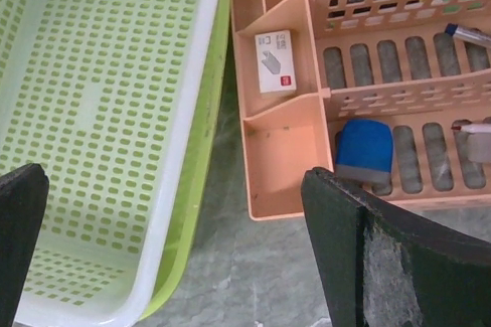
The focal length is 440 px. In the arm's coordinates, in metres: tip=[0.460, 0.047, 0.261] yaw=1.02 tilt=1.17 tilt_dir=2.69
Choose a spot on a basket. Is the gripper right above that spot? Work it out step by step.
Basket: pixel (49, 70)
Going straight down, the gripper lands at: (249, 222)
Error right in the image ≈ -0.202 m
Error up in the image ≈ 0.157 m
Image right, in the arm's axes = (cos(yaw), sin(yaw)) = (cos(1.02), sin(1.02)) = (0.523, 0.852)
Image up, in the arm's axes = (-sin(yaw), cos(yaw)) = (-0.852, 0.523)
Move = error right * image right + error up * image up = -0.202 * (0.523, 0.852) + 0.157 * (-0.852, 0.523) = (-0.239, -0.090) m
New position = tip + move = (0.460, 0.047) + (-0.239, -0.090) = (0.221, -0.043) m
Length of the move = sqrt((-0.239)^2 + (-0.090)^2) = 0.255 m
Lined up (within 0.02 m)? 0.255 >= 0.02, so no
